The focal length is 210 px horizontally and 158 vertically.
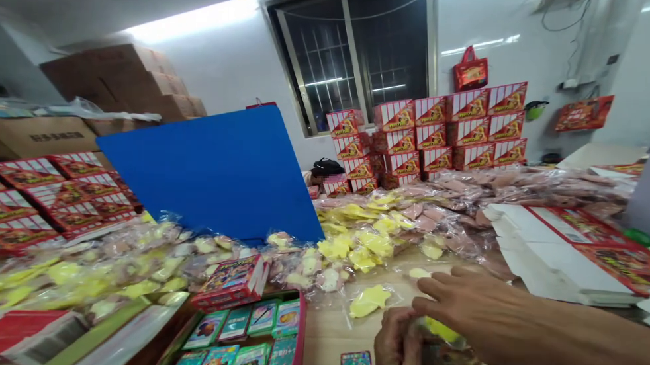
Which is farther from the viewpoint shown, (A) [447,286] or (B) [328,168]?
(B) [328,168]

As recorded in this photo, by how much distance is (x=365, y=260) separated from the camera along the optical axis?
570 millimetres

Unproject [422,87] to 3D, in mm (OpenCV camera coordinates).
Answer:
(1136, -1443, 2448)

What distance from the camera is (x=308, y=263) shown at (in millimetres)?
603

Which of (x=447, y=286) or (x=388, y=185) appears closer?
(x=447, y=286)

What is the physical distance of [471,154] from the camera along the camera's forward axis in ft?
3.362

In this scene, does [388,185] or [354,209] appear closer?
[354,209]

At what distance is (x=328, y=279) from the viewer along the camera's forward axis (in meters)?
0.542

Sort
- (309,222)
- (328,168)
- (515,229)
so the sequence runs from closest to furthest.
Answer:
(515,229)
(309,222)
(328,168)

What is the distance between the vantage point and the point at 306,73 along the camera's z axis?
2531 millimetres

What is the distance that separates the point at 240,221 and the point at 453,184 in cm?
84.3

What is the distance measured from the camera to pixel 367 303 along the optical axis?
437 mm

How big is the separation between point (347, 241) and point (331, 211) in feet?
0.582

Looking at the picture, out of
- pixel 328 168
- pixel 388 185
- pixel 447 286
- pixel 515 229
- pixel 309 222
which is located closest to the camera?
pixel 447 286

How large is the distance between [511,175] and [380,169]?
2.611 ft

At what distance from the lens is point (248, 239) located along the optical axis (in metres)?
0.823

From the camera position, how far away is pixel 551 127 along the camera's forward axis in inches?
82.07

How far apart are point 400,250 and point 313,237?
0.306 metres

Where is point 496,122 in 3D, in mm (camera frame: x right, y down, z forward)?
(850, -394, 986)

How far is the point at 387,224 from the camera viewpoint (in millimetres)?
641

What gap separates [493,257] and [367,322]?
42.0 cm

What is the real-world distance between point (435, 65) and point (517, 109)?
4.543ft

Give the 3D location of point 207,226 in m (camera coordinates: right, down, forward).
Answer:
(-0.450, 0.231, 0.845)
